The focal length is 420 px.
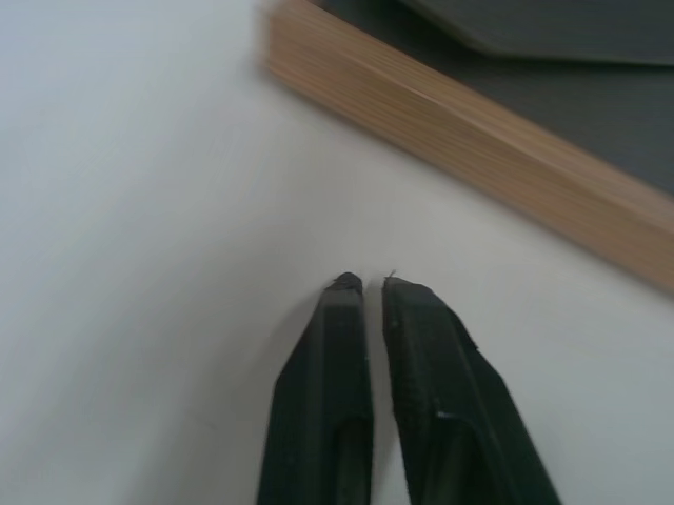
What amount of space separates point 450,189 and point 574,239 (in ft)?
0.125

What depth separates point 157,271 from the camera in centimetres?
9.8

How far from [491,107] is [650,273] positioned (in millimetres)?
64

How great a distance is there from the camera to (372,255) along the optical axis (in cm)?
10.6

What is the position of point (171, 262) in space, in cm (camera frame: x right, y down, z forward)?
(-4.0, 0.2, 9.9)

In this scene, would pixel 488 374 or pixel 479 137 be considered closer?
pixel 488 374

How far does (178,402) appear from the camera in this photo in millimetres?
87

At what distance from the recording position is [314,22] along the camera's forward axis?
9.9cm

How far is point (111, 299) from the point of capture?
0.095 m

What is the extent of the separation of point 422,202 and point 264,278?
4.8 cm

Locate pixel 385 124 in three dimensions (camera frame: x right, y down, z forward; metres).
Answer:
(0.013, -0.034, 0.109)

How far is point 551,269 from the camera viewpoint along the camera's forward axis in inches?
4.57

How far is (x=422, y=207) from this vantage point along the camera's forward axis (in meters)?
0.114

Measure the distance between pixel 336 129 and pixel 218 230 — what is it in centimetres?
4.3

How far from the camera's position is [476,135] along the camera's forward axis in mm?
122

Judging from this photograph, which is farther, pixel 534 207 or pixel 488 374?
pixel 534 207

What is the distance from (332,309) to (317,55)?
6.4 cm

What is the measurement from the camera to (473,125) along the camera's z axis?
4.25 inches

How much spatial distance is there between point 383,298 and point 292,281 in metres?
0.024

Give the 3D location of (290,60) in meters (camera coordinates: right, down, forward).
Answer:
(-0.012, -0.050, 0.106)

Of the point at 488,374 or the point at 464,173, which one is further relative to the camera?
the point at 464,173
